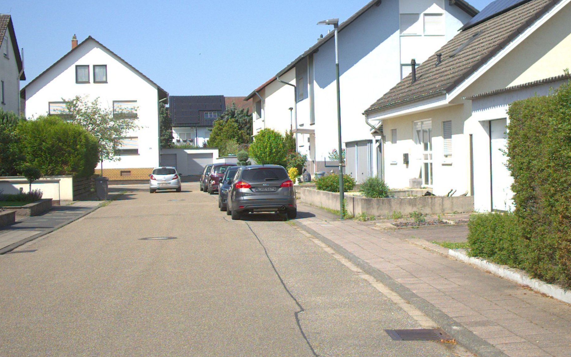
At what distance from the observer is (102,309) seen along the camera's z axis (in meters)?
11.1

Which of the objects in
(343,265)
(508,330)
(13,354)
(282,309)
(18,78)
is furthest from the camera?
(18,78)

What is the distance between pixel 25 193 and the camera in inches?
1497

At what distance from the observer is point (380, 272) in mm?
14363

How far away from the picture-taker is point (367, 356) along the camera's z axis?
848 centimetres

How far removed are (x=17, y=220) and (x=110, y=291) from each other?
16554 millimetres

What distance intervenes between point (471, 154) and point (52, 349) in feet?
72.9

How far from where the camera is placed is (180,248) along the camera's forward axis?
61.4 feet

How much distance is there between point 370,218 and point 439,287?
13.5 metres

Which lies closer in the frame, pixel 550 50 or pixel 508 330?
pixel 508 330

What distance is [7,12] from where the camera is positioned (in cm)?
6265

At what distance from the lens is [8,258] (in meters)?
18.1

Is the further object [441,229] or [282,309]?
[441,229]

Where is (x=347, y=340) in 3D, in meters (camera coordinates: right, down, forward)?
(0.54, 1.40, 9.18)

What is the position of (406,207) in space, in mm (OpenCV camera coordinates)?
(3043, 739, 26582)

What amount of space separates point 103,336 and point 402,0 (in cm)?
4874

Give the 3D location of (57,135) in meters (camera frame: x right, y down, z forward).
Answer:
(-10.13, -1.90, 46.96)

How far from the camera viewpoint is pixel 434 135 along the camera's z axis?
114 feet

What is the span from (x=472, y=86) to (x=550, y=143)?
18613 mm

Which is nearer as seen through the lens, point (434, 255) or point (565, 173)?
point (565, 173)

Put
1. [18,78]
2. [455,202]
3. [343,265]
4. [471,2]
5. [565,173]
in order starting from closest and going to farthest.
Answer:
[565,173] < [343,265] < [455,202] < [471,2] < [18,78]

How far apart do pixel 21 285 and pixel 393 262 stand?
539cm

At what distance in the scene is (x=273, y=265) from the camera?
622 inches
